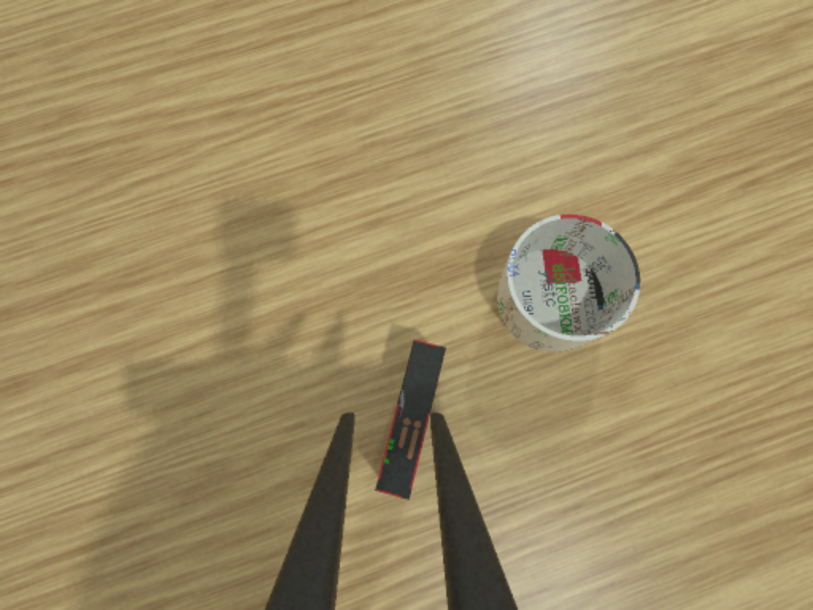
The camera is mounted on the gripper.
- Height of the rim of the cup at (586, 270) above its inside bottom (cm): 4 cm
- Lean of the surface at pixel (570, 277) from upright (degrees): 90°
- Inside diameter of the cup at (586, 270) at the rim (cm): 5 cm
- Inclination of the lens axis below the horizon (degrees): 76°
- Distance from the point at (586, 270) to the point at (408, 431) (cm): 13 cm
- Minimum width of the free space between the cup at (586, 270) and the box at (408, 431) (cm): 4 cm
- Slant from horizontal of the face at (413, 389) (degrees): 0°
